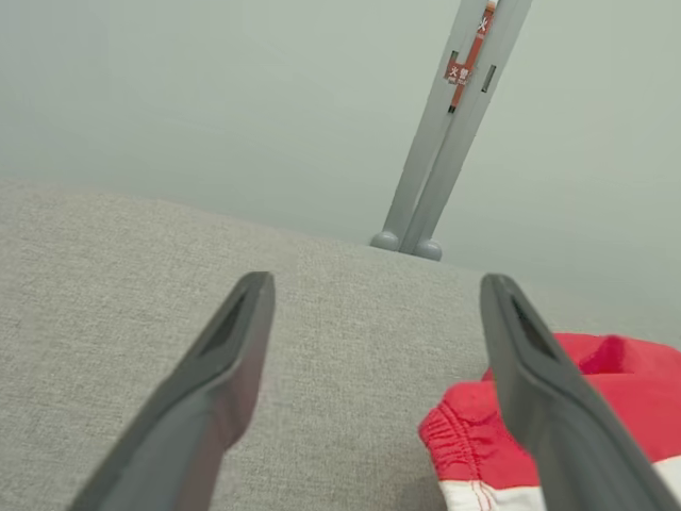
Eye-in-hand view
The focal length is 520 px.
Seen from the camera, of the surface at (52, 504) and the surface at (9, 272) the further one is the surface at (9, 272).
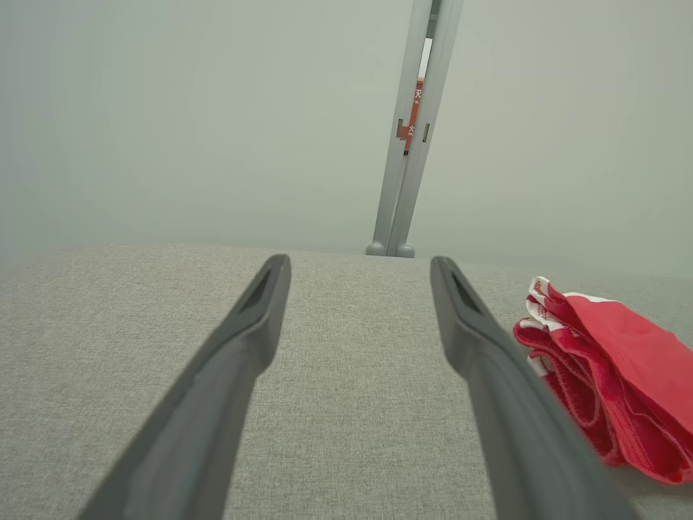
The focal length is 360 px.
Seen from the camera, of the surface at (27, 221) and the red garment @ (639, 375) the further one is the surface at (27, 221).
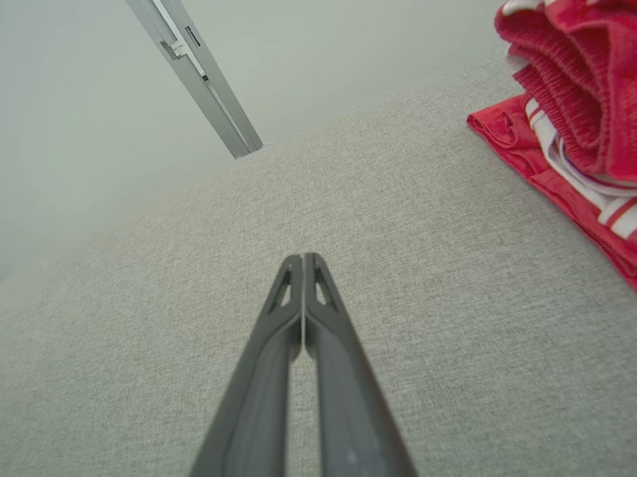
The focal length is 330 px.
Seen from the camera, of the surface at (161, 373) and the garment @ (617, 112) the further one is the surface at (161, 373).
